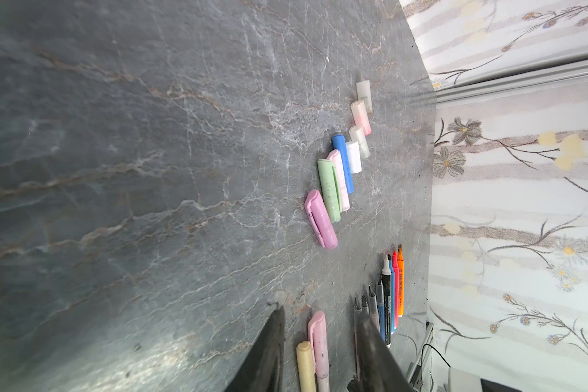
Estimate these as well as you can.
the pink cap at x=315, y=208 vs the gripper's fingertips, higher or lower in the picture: higher
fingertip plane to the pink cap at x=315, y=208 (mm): 101
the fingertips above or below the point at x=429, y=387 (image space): above
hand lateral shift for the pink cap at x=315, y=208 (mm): 3 left
